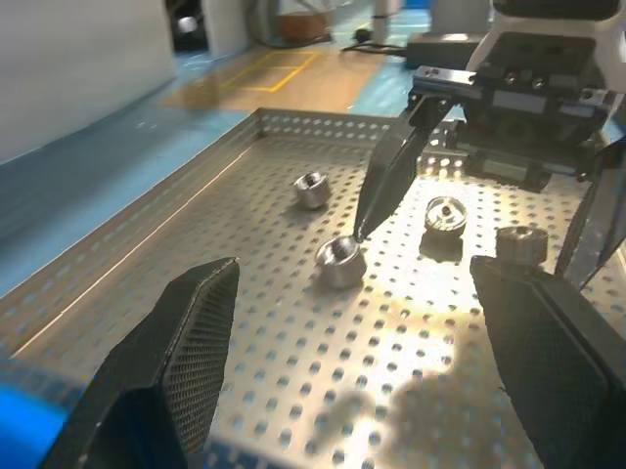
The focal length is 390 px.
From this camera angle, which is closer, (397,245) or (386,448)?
(386,448)

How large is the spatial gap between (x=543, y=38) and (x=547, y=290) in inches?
4.88

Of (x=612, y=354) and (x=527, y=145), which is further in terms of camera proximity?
(x=527, y=145)

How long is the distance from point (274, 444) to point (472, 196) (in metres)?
0.286

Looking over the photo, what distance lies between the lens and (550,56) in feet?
0.473

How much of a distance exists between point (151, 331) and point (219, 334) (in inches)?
0.81

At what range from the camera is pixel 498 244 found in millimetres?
289

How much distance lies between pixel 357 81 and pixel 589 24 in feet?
1.928

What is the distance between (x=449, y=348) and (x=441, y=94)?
0.150m

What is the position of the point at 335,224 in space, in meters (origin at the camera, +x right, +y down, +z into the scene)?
(0.021, -0.013, 0.352)

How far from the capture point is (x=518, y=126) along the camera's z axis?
0.530 feet

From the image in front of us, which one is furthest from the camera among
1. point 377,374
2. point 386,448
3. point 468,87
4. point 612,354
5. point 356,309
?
point 356,309

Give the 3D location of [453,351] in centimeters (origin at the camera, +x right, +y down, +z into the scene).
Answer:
(8.6, 6.9, 23.4)

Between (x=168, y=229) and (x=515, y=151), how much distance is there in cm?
30.1

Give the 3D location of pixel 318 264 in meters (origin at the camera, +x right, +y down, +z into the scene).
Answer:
(0.004, 0.019, 0.282)

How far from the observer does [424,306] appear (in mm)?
265

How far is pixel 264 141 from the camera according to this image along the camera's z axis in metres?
0.514

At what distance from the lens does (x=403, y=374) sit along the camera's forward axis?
0.736ft

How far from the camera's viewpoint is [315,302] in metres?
0.276

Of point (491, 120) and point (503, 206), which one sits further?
point (503, 206)

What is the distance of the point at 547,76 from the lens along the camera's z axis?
14.2 cm

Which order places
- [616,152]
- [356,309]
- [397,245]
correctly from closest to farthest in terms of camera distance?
[616,152] < [356,309] < [397,245]

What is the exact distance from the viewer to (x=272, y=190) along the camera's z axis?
0.411 meters
